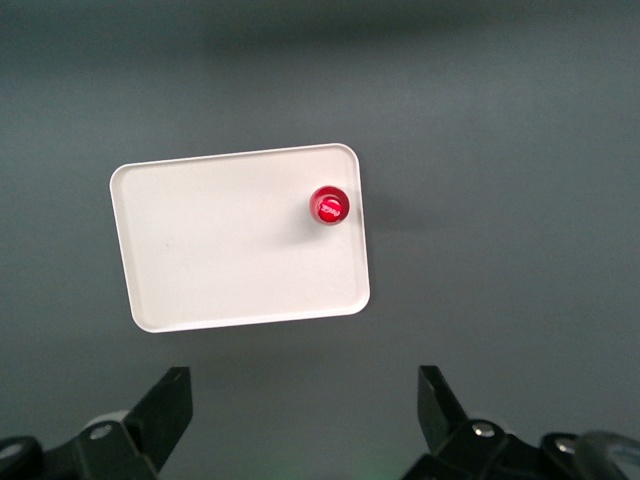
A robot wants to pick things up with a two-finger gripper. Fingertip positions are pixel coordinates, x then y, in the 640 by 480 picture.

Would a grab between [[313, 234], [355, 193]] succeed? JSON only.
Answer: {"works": true}

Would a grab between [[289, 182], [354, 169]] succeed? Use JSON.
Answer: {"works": false, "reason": "misses"}

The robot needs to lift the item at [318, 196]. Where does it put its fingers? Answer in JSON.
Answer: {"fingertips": [[308, 223], [348, 191]]}

